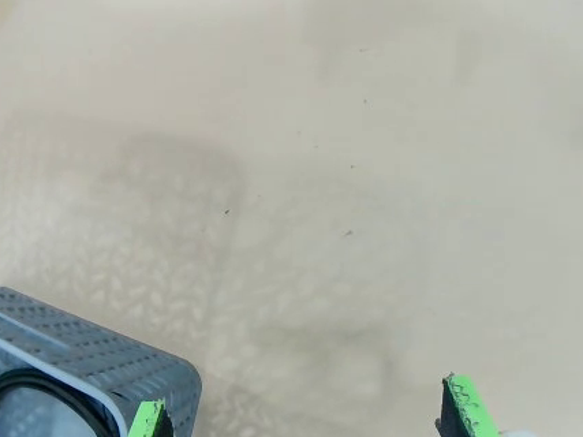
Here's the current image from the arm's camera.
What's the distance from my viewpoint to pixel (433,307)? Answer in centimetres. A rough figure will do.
31 cm, roughly.

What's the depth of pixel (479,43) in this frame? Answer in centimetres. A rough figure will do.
Maybe 32 cm.

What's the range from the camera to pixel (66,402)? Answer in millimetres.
I'd estimate 325 mm.

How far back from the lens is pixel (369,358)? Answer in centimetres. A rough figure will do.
About 31 cm.

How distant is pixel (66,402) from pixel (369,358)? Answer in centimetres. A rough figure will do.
Around 23 cm.

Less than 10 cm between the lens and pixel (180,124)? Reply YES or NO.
NO

